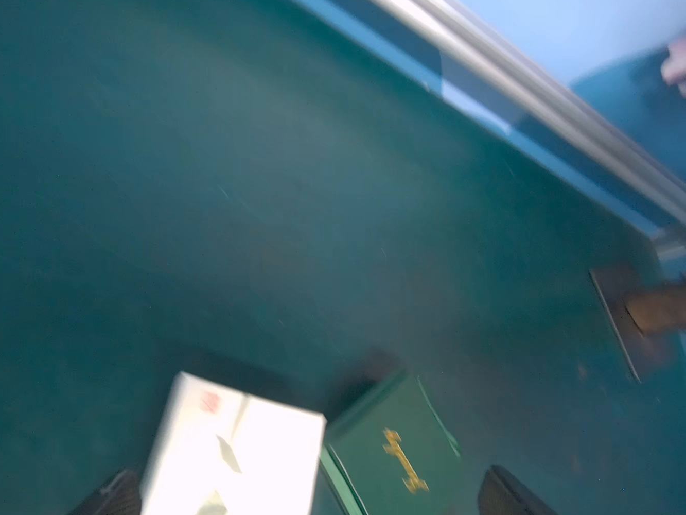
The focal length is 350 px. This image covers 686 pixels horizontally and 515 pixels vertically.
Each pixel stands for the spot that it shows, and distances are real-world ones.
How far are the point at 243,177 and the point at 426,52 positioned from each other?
271 mm

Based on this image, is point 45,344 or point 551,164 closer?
point 45,344

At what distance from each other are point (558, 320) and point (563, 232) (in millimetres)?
132

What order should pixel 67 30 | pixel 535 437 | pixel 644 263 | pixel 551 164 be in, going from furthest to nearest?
pixel 644 263
pixel 551 164
pixel 535 437
pixel 67 30

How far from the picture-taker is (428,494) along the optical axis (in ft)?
0.74

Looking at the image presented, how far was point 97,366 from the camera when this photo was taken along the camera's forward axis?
18.0 cm

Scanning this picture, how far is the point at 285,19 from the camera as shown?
35.3 cm

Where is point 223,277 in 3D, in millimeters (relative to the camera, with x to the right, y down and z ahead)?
(-85, 14, 234)

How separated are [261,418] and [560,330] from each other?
1.232 feet

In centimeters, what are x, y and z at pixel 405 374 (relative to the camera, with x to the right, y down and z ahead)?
(4.2, 7.8, 24.6)

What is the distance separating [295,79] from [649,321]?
1.751 feet

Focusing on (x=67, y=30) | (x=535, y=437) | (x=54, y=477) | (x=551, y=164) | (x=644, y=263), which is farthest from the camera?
(x=644, y=263)

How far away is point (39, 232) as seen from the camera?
18.6cm

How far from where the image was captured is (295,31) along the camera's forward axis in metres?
0.35

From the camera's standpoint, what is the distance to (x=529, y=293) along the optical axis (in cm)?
41.0

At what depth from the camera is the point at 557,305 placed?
432 millimetres

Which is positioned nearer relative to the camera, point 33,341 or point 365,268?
point 33,341

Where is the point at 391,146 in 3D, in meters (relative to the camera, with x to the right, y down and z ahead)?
(0.048, -0.108, 0.373)

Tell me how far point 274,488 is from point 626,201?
66.2 cm

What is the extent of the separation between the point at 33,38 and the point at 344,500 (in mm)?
350

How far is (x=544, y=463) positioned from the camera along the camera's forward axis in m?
0.34

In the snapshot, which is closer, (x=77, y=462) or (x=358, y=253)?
(x=77, y=462)

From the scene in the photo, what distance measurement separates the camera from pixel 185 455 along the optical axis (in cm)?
15.9
